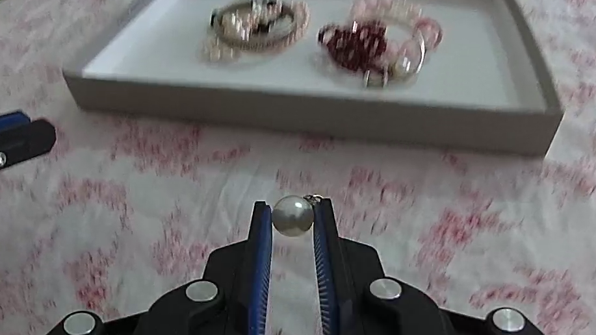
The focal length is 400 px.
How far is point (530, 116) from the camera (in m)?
0.182
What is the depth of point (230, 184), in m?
0.210
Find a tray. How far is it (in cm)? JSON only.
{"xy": [294, 113], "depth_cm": 22.0}
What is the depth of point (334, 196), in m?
0.199
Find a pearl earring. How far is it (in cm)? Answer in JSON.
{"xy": [292, 215], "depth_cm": 11.9}
